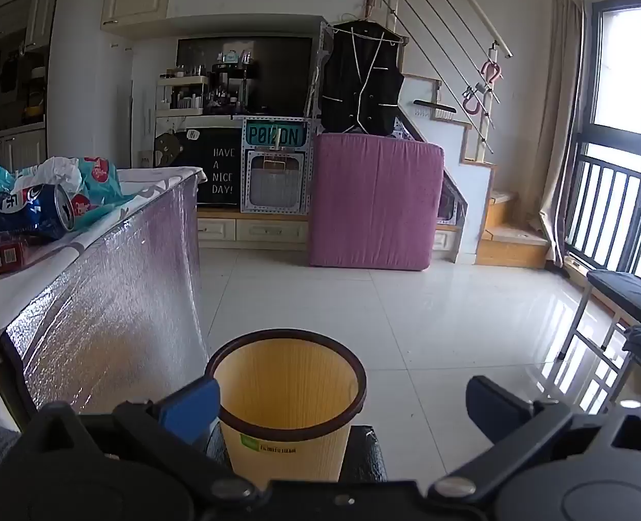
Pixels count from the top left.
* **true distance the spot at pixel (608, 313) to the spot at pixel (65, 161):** 2.70 metres
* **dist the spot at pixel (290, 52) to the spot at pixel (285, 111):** 0.45 metres
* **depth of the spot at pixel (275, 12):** 1.90 metres
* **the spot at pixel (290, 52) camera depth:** 2.44 metres
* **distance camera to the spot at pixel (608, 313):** 1.93 metres
